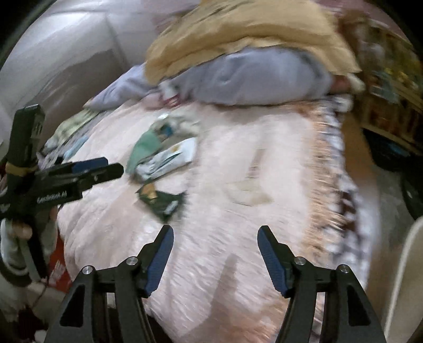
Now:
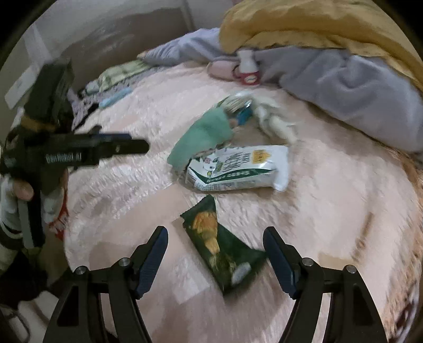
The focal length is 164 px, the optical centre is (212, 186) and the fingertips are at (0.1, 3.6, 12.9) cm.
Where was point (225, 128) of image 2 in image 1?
[155, 141]
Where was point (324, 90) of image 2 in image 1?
[216, 89]
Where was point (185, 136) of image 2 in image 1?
[132, 154]
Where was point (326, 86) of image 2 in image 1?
[215, 86]
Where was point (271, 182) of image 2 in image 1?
[183, 158]
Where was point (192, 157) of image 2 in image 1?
[137, 163]
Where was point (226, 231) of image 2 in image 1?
[162, 192]
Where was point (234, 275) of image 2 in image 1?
[167, 208]
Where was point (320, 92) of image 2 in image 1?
[215, 92]
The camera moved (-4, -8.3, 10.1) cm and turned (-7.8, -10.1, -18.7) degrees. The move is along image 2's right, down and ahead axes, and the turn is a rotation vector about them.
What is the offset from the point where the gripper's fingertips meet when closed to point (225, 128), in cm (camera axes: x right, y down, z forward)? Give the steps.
Same point in image 1: (155, 141)
Lens distortion: too large to triangulate
Depth by eye ≈ 22.0 cm
Right of the camera ≈ 1.8 cm
Down from the camera ≈ -8.2 cm
Offset = (right, down, depth) − fingertips = (1.8, -8.2, 22.0) − (0.1, 3.6, 12.9) = (1.7, -11.8, 9.1) cm
Would closing now pinch that exact spot? no
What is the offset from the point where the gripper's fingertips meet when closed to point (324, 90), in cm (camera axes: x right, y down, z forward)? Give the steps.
Same point in image 1: (216, 89)
Lens distortion: too large to triangulate
Depth by eye ≈ 17.3 cm
Right of the camera ≈ 17.1 cm
Down from the camera ≈ -14.7 cm
Offset = (right, down, depth) − fingertips = (17.1, -14.7, 17.3) − (0.1, 3.6, 12.9) = (17.0, -18.3, 4.4) cm
Would closing now pinch that exact spot? no
